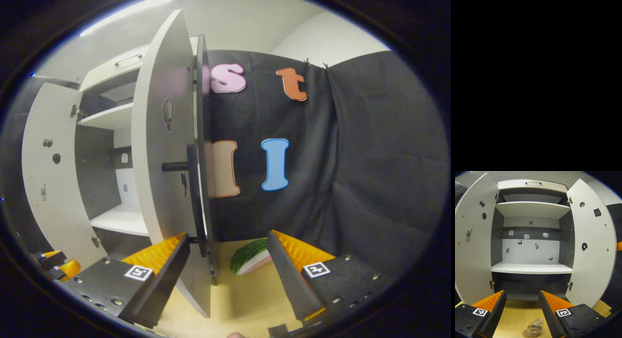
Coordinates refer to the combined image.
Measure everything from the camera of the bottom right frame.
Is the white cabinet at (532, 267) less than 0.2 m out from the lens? No.
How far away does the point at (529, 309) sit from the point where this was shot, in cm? 42.9
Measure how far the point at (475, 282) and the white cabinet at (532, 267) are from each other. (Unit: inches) 12.5
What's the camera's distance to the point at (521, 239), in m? 0.638
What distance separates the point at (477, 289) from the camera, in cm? 22.4
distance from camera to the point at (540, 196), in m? 0.506
